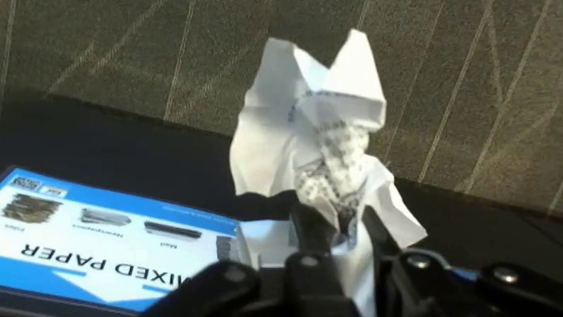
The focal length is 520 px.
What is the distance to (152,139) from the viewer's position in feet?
2.616

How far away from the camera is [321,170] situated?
15.9 cm

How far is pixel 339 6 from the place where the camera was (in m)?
0.965

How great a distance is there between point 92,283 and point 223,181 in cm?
33.3

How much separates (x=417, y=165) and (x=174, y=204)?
637 millimetres

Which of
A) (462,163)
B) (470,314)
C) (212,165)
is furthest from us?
(462,163)

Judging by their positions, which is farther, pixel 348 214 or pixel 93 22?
pixel 93 22

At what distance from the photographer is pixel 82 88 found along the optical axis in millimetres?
936

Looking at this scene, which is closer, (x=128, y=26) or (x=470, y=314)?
(x=470, y=314)

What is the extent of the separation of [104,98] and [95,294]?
635 mm

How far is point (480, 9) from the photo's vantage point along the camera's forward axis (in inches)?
39.59

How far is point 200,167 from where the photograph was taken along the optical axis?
0.734 metres

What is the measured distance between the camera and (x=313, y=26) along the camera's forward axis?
3.176 feet

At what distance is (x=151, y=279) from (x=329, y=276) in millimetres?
332

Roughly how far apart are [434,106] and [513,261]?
378 millimetres

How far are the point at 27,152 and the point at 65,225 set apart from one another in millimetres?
185

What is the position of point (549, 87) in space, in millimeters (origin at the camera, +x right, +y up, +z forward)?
(524, 138, 1072)

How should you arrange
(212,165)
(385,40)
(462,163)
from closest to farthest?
1. (212,165)
2. (385,40)
3. (462,163)

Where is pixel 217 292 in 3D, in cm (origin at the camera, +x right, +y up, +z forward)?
(-1.4, -3.0, 11.5)

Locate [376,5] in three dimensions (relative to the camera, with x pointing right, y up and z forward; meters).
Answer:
(0.172, 0.280, 0.974)

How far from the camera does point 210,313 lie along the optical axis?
0.366 ft

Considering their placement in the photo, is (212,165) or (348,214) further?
(212,165)

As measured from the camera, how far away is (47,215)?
1.540ft
